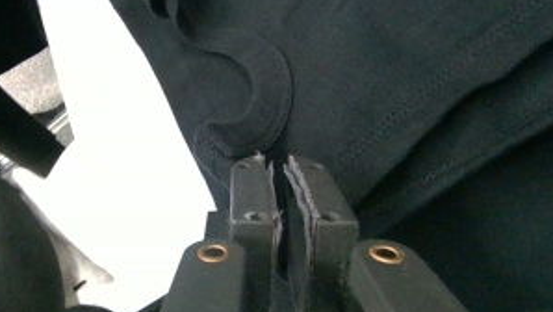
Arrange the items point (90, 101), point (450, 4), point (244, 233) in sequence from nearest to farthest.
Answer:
point (244, 233) → point (450, 4) → point (90, 101)

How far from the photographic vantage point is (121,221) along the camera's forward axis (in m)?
0.185

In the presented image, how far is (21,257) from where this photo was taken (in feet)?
0.847

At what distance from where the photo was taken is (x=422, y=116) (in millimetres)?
126

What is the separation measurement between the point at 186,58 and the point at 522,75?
0.146 metres

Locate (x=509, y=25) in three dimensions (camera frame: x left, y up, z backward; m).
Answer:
(-0.074, 0.042, -0.137)

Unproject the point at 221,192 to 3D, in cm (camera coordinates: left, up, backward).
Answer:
(2.3, -1.5, -16.4)

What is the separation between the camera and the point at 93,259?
27.9cm

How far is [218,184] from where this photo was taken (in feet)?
0.545

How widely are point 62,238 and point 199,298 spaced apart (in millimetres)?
283

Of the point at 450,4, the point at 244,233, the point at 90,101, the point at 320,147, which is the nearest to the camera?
the point at 244,233

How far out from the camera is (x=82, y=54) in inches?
10.03

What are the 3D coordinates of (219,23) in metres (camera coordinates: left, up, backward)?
(0.029, 0.068, -0.204)

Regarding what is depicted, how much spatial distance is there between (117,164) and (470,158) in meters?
0.161

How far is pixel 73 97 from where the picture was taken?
24.0cm

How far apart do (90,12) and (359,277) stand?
0.906ft

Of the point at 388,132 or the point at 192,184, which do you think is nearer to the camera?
the point at 388,132

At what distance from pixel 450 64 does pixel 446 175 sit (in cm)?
4.8

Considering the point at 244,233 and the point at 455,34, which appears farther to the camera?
the point at 455,34

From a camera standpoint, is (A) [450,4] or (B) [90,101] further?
(B) [90,101]

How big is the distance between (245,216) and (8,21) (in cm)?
131.5

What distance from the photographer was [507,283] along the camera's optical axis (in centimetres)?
9.7

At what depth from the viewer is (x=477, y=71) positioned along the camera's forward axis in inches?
5.19
